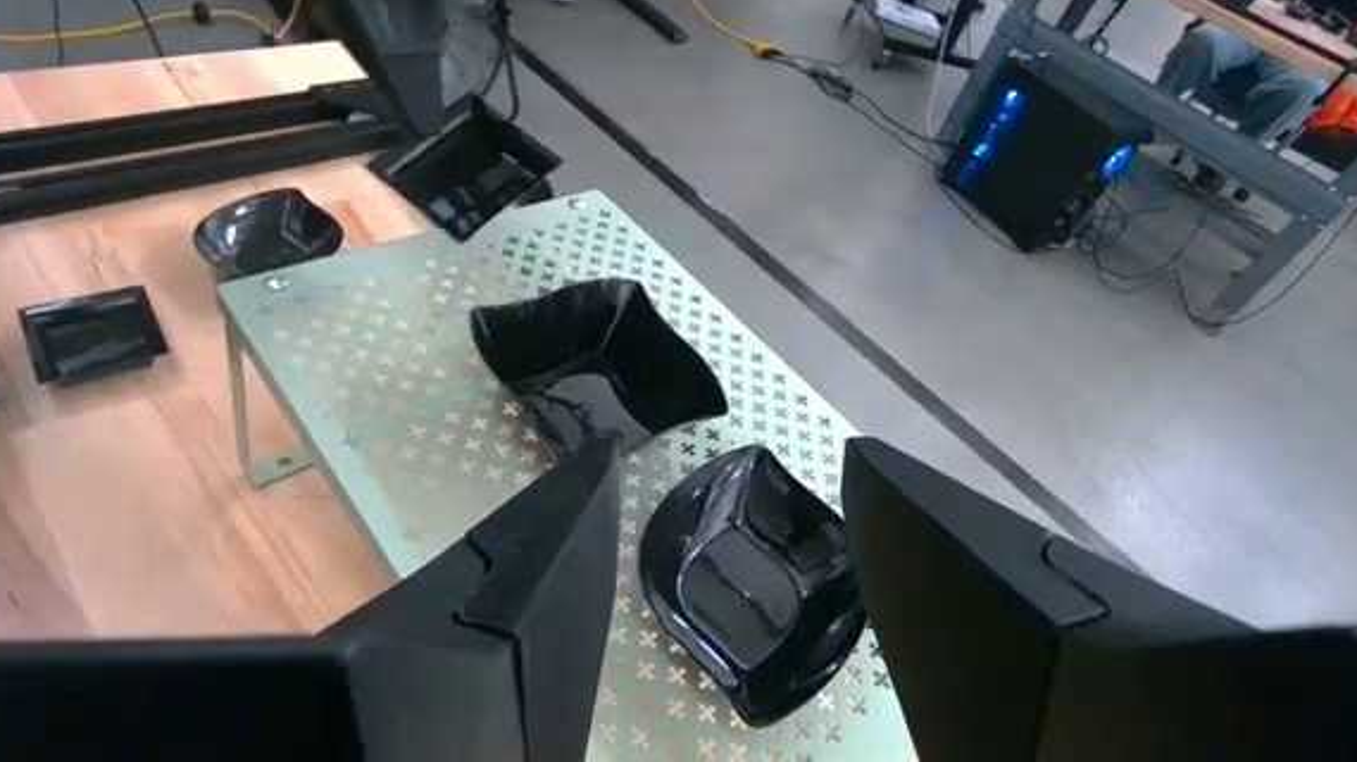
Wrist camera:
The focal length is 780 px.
1. Of the wavy plate at (596, 363) and the rounded plate at (743, 567), which sits deeper in the scene?
the wavy plate
2. What does the wavy plate at (596, 363) measure across? No need to be exact.
around 76 mm
